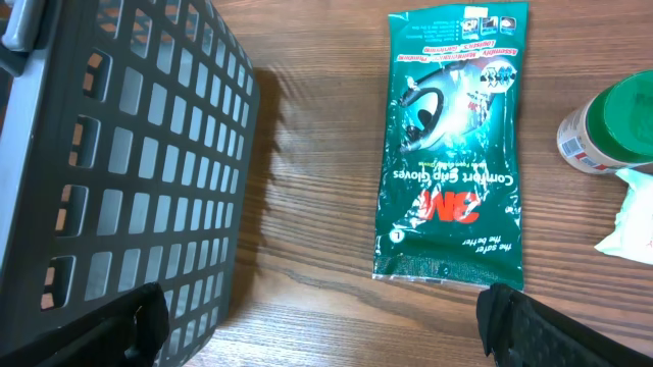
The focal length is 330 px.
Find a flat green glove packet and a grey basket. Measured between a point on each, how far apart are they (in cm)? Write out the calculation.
Flat green glove packet: pixel (455, 143), depth ≈ 33.5 cm
Grey basket: pixel (121, 153), depth ≈ 19.1 cm
Offset across the image ≈ 25.1 cm
Depth offset = 33.5 - 19.1 = 14.4 cm
Straight-line distance = √(offset across the image² + depth offset²) = √(25.1² + 14.4²) = 28.9 cm
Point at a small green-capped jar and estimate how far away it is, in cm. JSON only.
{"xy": [612, 128], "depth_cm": 24.4}
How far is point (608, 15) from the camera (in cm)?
32.9
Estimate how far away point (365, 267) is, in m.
0.360
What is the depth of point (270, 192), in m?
0.398
